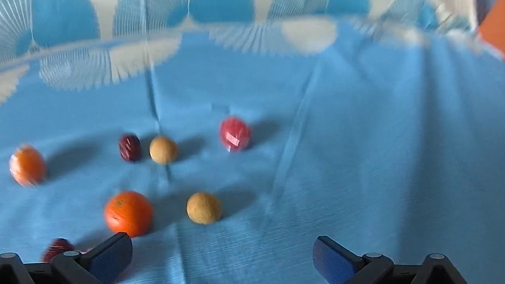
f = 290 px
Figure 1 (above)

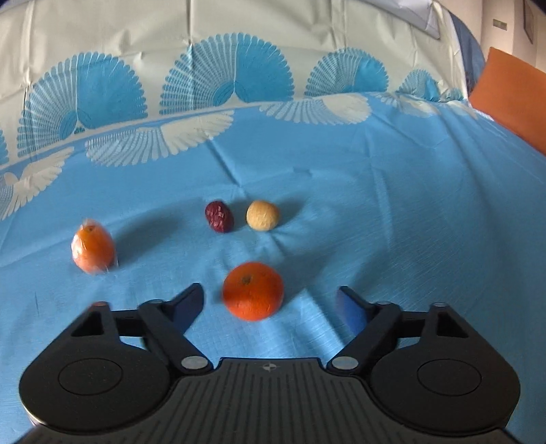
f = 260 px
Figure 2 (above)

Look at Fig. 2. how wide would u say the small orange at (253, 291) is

Around 3.6 cm.

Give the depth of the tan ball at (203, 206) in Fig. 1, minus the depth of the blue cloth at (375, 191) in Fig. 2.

-3.2 cm.

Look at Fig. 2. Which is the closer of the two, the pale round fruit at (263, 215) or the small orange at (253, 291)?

The small orange.

